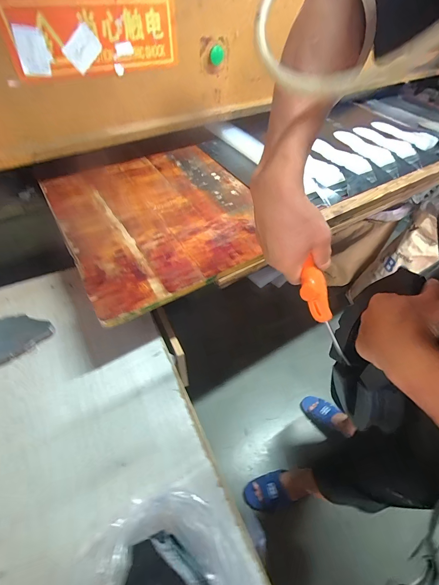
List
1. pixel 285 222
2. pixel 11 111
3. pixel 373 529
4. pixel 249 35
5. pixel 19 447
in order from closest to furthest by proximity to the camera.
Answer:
pixel 285 222
pixel 19 447
pixel 11 111
pixel 249 35
pixel 373 529

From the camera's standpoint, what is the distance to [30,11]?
525 millimetres

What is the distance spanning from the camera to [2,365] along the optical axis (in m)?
0.538

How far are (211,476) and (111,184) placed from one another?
69.4 cm

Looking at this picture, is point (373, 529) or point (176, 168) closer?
point (176, 168)

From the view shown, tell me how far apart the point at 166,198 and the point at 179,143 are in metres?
0.259

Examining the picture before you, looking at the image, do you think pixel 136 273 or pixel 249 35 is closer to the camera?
pixel 136 273

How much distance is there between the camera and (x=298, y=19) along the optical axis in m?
0.278

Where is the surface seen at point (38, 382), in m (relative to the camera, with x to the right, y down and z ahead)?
(-0.338, 0.168, 0.519)

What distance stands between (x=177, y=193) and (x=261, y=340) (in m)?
1.036

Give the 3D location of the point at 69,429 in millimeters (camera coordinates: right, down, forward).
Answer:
(-254, 233, 468)

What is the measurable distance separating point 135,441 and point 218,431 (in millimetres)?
768

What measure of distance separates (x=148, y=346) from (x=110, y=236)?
246mm

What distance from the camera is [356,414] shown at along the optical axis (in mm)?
419

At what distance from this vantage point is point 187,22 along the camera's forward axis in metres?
0.619

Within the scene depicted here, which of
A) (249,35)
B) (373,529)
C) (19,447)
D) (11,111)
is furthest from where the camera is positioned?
(373,529)

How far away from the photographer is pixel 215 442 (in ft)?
3.669

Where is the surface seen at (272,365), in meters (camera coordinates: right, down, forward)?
(0.246, 0.340, 1.284)

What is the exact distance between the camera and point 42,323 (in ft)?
1.916

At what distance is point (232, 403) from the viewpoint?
1.202 m

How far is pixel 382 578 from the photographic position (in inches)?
35.01

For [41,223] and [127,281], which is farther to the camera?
[41,223]

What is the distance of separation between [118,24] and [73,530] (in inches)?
36.67
